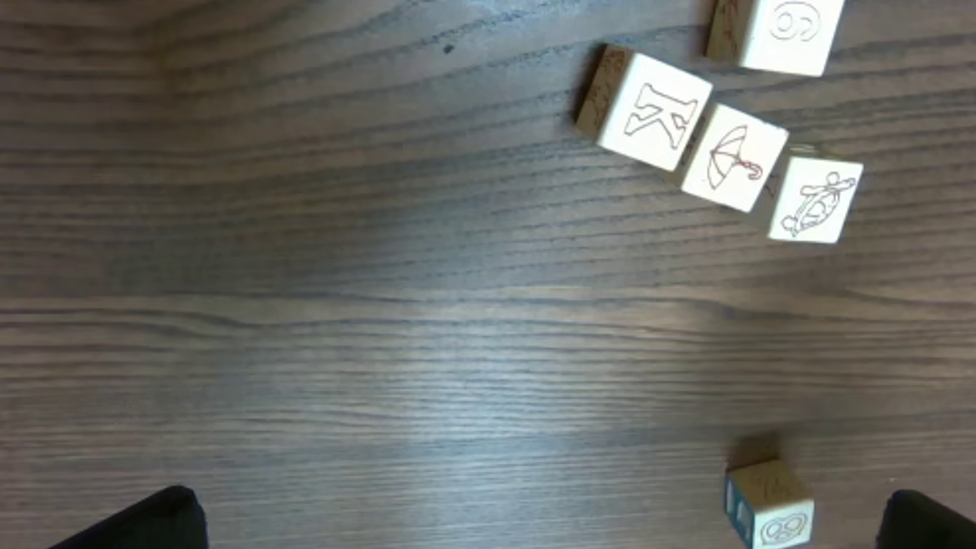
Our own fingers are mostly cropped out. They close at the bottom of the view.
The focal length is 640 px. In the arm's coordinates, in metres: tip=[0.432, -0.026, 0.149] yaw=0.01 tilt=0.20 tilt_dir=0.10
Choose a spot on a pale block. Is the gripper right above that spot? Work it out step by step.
Pale block: at (641, 111)
Spot straight below the gripper: (445, 211)
Error right in the picture: about 0.060 m
Error up in the picture: about 0.038 m
Picture right, in the arm's axes = (cos(yaw), sin(yaw)) = (cos(0.01), sin(0.01)) = (1.000, 0.010)
Picture up, in the arm's axes = (-sin(yaw), cos(yaw)) = (-0.010, 1.000)
Move = error right * picture right + error up * picture up = 0.060 * (1.000, 0.010) + 0.038 * (-0.010, 1.000) = (0.060, 0.039) m
New position = tip + move = (0.432, -0.026) + (0.060, 0.039) = (0.492, 0.013) m
Distance to move = sqrt(0.060^2 + 0.039^2) = 0.072 m
Lined up (within 0.02 m)? 0.072 >= 0.02, so no
